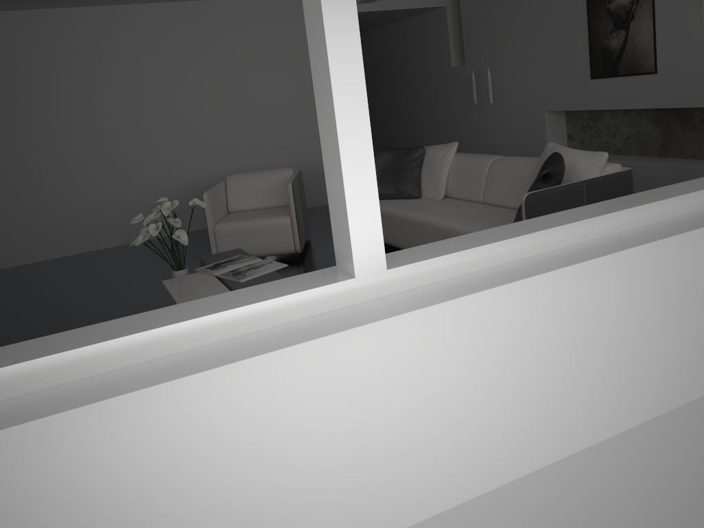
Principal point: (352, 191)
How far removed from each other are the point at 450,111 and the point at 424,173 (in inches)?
127

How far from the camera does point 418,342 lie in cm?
182

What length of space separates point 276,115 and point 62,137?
2279 mm

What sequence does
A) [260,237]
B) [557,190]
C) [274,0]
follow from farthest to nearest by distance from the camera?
1. [274,0]
2. [260,237]
3. [557,190]

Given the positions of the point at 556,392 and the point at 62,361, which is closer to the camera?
the point at 62,361

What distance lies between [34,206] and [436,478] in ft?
18.3

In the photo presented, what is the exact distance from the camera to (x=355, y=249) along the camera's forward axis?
1347 millimetres

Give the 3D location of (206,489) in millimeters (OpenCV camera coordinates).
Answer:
(-383, 786, 1594)

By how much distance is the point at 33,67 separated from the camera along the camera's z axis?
6030 millimetres

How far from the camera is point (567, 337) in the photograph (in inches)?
80.9

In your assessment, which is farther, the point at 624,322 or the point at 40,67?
the point at 40,67

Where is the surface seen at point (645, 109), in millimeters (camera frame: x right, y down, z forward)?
(2761, -767, 5686)

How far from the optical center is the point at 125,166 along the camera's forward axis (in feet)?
21.2

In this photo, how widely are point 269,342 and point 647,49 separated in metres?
5.09

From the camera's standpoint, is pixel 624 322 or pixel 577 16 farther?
pixel 577 16

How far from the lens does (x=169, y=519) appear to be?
5.12 feet

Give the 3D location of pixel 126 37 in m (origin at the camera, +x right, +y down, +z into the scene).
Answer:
(-2.36, -1.61, 6.35)

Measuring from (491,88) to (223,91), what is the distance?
303 cm

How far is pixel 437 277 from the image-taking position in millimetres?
1442

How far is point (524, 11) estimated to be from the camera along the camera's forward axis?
6.54 meters

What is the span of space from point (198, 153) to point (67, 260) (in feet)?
5.69

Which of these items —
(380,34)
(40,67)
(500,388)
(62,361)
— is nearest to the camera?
(62,361)

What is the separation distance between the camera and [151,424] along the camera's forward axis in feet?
4.98
